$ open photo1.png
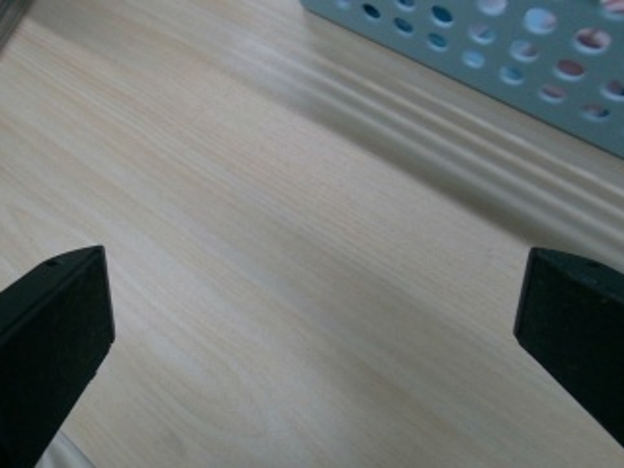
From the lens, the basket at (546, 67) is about 14.6 cm away.
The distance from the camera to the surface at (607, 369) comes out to 7.5 cm.
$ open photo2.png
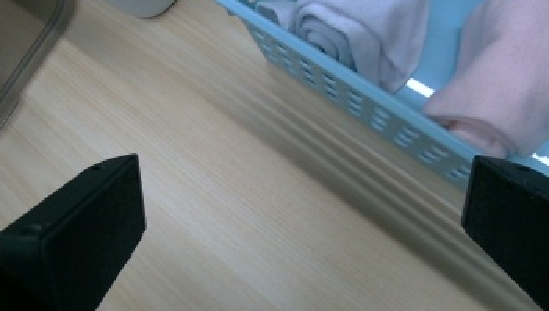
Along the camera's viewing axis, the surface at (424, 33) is 18.8 cm out.
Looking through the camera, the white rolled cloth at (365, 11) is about 15.1 cm away.
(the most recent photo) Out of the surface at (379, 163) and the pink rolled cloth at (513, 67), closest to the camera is the pink rolled cloth at (513, 67).
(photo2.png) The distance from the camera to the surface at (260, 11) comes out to 18.5 cm.
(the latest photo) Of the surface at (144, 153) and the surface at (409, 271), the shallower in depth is the surface at (409, 271).
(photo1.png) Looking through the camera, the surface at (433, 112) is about 18.6 cm away.
